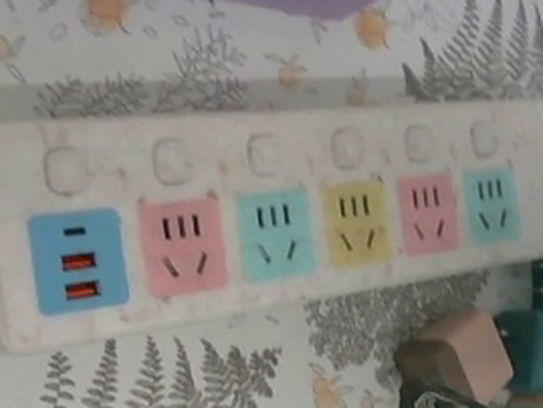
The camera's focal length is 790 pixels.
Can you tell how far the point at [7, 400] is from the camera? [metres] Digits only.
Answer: 0.273
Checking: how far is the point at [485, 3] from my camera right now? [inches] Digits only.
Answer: 17.7
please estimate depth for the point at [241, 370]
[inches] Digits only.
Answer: 13.2
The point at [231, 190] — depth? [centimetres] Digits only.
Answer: 30.5
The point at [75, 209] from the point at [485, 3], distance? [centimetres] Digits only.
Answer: 27.6
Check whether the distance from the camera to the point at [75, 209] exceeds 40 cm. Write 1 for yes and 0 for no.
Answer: 0
